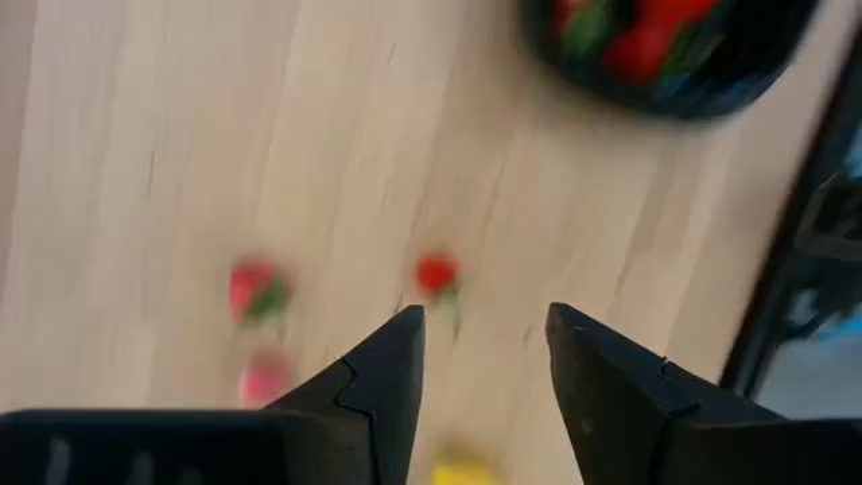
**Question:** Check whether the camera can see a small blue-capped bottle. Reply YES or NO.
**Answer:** NO

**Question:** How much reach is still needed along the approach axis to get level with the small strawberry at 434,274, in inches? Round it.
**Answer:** 7

